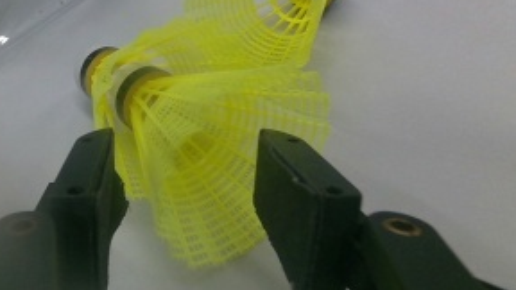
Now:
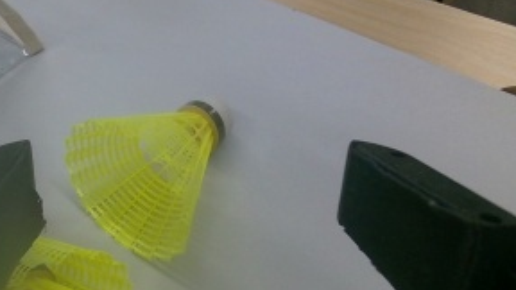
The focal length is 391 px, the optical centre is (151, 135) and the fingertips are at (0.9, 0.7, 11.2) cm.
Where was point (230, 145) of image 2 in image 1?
[345, 7]
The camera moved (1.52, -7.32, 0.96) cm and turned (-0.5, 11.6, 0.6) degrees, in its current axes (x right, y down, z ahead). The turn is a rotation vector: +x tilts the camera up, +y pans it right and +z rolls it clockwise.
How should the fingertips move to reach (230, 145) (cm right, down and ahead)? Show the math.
Same point in image 1: (345, 7)
Lens distortion: small
Without the rotation = (345, 7) rotated by (0.5, -11.6, -0.6) degrees = (253, 11)
Disparity in y = 11 - 145 = -134 px
Pixels from centre = 11 - 135 = -124 px
Depth = (focal length * move down - pixels from centre * move ahead) / disparity = (391 * (-7.32) - (-124) * 0.96) / (-134) = (-2862.12 - (-119.04)) / (-134) = -2743.08 / (-134) = 20.5 cm
Right of the camera = (x - centre x) * depth / focal length = (230 - 151) * 20.5 / 391 = 4.1 cm
Down from the camera = (y - centre y) * depth / focal length = (145 - 135) * 20.5 / 391 = 0.5 cm
Offset = (right, down, depth) - fingertips = (4.1, 0.5, 20.5) - (0.9, 0.7, 11.2) = (3.2, -0.2, 9.3) cm
If I closed now, would that point be between the fingertips? no
